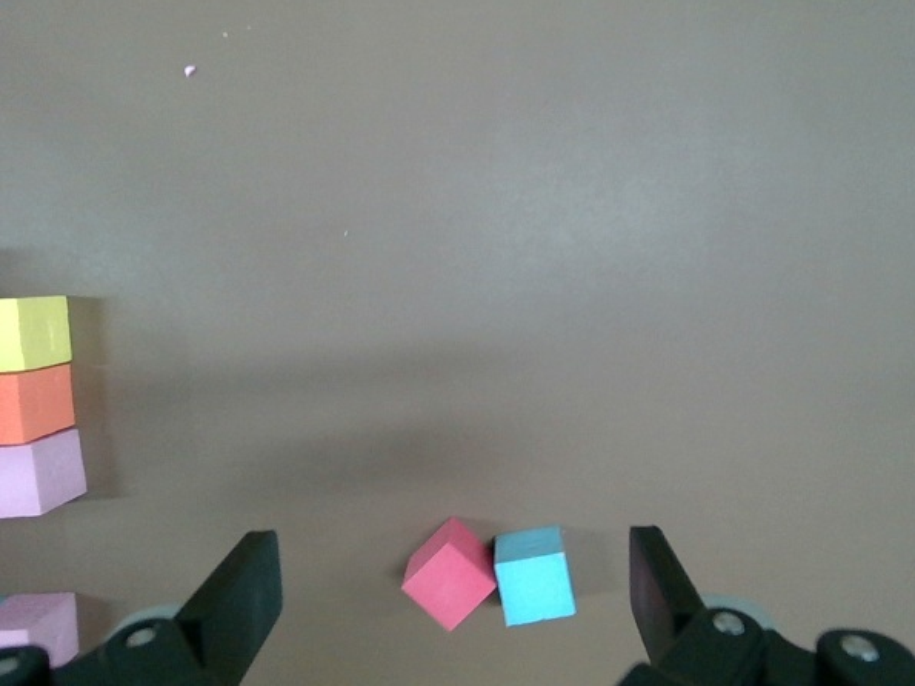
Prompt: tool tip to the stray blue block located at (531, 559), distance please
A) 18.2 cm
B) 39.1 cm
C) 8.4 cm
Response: B

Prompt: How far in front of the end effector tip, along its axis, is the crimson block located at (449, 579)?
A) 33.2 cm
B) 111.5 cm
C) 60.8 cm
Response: A

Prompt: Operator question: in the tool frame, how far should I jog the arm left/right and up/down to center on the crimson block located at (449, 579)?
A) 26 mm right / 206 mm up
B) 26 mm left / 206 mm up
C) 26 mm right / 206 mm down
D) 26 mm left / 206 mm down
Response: D

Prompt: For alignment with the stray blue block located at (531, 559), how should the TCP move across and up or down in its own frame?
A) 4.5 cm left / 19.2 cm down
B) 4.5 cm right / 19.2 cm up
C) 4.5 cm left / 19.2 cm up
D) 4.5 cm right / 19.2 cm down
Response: D

